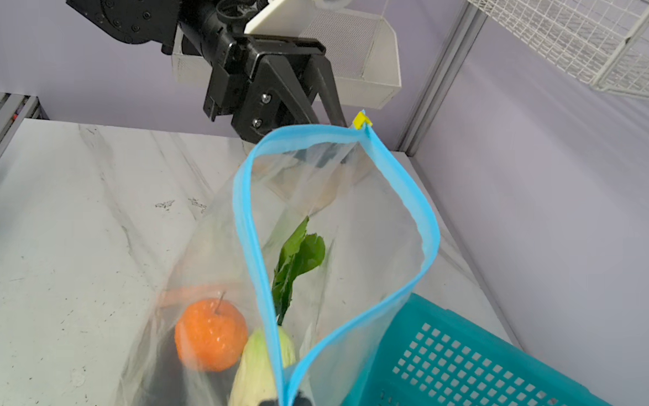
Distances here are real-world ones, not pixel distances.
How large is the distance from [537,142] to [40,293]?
25.97 inches

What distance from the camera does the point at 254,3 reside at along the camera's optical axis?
0.959ft

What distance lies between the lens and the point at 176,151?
0.60 meters

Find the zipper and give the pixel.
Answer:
(249,241)

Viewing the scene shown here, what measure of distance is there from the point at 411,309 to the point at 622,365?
24.2cm

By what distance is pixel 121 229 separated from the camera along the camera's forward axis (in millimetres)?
469

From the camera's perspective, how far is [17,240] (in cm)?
41.3

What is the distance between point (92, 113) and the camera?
0.64 m

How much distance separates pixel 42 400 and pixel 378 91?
20.72 inches

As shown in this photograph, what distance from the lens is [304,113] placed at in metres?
0.26

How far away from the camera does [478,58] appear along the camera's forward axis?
677 millimetres

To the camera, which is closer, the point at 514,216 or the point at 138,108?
the point at 514,216

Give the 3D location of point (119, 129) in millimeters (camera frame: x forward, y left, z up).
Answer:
(602, 353, 119)

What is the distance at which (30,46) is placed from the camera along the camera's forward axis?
546 mm

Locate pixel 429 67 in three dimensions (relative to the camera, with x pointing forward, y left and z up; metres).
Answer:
(0.737, -0.193, 0.240)

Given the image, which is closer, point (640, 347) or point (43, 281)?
point (43, 281)

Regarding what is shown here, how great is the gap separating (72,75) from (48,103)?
0.07 metres

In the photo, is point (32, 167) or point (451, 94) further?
point (451, 94)
